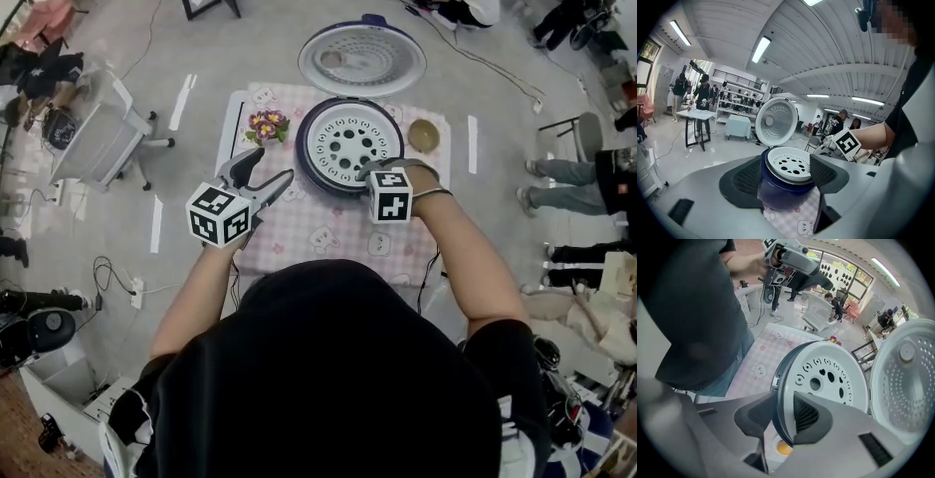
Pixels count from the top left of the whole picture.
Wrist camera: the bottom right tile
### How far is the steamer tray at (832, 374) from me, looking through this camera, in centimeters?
Looks like 14.6 centimeters.

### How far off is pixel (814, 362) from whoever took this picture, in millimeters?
Estimated at 144 millimeters.

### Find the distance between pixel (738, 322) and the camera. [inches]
It's 9.5 inches away.

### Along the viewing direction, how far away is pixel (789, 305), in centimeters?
It's 233.3 centimeters away.

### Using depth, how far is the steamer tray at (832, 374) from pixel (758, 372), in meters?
That's roughly 0.317 meters.

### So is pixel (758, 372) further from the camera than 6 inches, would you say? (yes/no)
Yes

